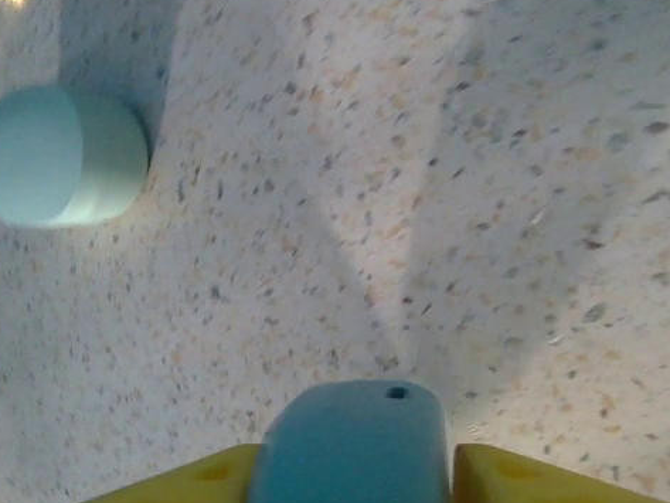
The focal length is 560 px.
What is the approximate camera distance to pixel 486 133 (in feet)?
0.364

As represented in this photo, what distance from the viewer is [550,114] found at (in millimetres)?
104

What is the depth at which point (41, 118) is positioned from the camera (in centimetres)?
15.7

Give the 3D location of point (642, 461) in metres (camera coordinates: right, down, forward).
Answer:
(0.055, 0.038, 0.096)

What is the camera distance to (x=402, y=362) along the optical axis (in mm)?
123

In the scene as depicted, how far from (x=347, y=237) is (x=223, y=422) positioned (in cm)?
6.8

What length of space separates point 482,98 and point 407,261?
0.122 feet

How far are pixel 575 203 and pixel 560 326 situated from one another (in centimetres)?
2.3

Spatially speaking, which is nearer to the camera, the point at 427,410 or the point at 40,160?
the point at 427,410

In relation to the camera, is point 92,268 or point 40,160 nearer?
point 40,160

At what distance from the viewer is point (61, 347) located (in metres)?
0.204

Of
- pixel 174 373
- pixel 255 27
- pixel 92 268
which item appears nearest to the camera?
pixel 255 27

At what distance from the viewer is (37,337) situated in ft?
0.699

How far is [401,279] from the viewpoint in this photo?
123mm

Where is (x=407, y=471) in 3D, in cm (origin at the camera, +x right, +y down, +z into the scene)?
(1.0, 2.9, 7.2)

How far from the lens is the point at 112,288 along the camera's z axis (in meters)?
0.184

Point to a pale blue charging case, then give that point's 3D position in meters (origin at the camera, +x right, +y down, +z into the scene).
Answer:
[350, 489], at (0.002, 0.030, 0.069)

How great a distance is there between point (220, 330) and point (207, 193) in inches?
1.52
